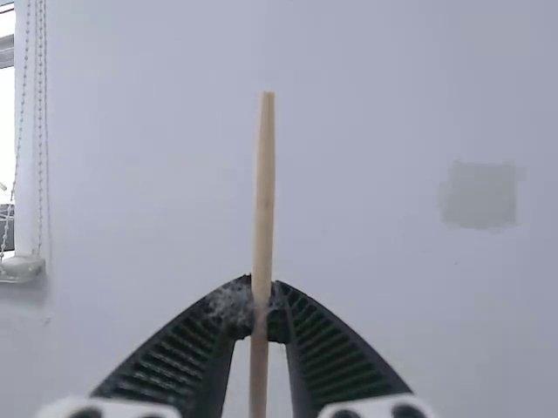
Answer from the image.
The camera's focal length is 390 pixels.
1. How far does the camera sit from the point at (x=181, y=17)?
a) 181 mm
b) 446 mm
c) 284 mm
b
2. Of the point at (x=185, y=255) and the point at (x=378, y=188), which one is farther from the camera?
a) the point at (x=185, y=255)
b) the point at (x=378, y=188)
a
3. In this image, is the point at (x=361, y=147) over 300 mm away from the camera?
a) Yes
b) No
a
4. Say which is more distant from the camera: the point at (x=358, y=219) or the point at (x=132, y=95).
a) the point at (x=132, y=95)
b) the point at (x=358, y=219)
a
